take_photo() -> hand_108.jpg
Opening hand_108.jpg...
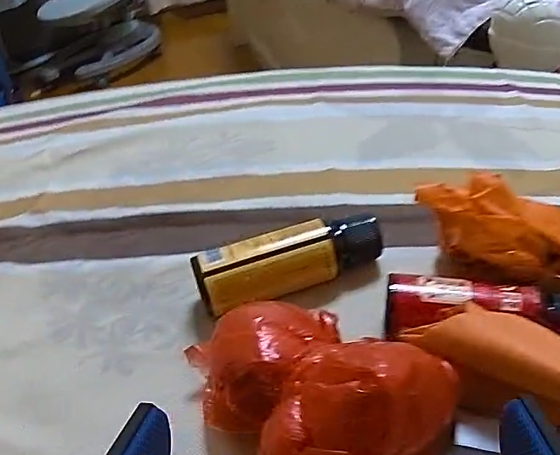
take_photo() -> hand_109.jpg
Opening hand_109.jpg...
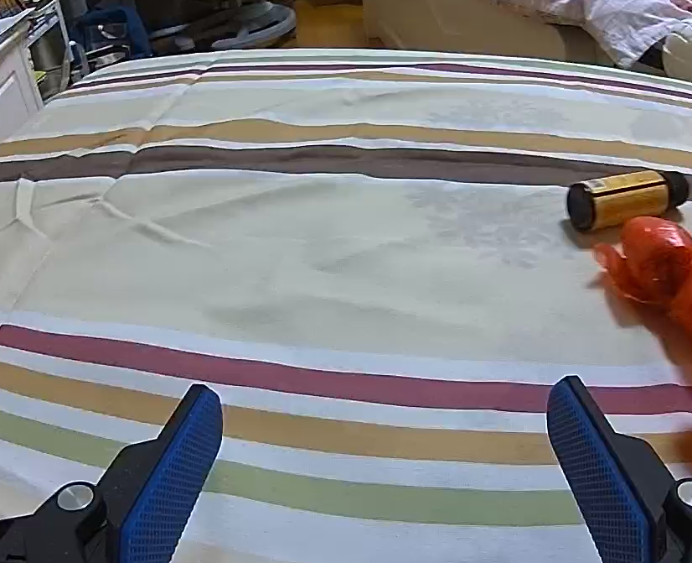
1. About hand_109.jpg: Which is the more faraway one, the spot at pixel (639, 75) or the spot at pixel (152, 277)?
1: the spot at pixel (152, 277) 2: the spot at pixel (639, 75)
2
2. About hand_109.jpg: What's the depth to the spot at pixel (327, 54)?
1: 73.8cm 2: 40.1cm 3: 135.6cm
2
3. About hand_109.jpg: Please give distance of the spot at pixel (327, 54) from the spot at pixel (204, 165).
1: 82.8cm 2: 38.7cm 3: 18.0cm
3
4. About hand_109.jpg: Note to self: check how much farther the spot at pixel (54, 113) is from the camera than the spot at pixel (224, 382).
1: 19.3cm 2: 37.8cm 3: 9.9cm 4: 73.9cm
1
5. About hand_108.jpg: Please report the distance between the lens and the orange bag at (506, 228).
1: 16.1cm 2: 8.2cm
1
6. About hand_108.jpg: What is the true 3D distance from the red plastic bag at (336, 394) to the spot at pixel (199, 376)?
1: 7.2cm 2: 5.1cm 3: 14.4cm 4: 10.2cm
1
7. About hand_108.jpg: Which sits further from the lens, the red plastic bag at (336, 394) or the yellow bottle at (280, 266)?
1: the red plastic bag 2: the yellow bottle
2
